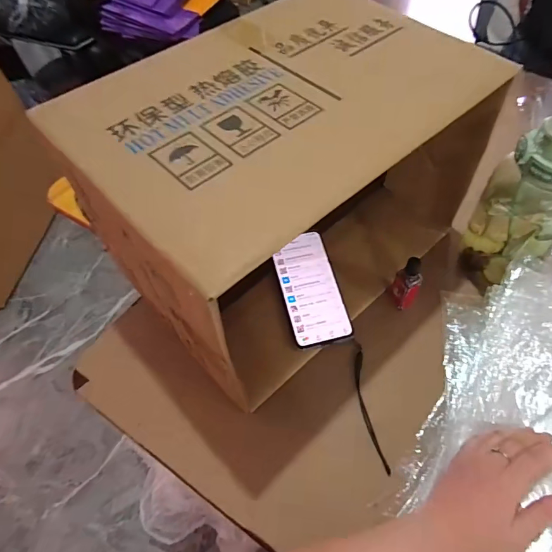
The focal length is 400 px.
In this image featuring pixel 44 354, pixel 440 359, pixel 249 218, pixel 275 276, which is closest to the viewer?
pixel 249 218

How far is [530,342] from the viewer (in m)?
0.421

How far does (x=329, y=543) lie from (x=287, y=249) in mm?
339

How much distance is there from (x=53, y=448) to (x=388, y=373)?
1099mm

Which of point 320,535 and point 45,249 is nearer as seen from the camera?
point 320,535

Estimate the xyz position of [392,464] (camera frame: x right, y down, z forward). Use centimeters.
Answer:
(12.8, 20.4, 41.7)

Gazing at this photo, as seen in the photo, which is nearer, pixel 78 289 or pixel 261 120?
pixel 261 120

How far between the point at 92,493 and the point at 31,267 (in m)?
0.863

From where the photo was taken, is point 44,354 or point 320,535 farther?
point 44,354

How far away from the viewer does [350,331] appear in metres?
0.489

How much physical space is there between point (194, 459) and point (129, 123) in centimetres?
35.1

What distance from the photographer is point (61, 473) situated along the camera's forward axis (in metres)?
1.095

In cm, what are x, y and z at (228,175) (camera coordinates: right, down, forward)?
(-3.6, -8.0, 33.1)

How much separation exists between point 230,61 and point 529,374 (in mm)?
460

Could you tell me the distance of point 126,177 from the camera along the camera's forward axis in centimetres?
33.4

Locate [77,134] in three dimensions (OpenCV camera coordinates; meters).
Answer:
(-0.166, -0.119, 0.366)

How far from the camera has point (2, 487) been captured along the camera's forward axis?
111.4 centimetres

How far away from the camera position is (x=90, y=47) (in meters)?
1.636

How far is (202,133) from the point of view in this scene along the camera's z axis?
0.361 m

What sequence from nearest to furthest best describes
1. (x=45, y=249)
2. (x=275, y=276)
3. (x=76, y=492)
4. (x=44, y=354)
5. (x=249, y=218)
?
(x=249, y=218)
(x=275, y=276)
(x=76, y=492)
(x=44, y=354)
(x=45, y=249)

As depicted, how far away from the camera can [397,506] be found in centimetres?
38.5

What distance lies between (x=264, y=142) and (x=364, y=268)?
0.267m

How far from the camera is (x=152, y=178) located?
333 millimetres
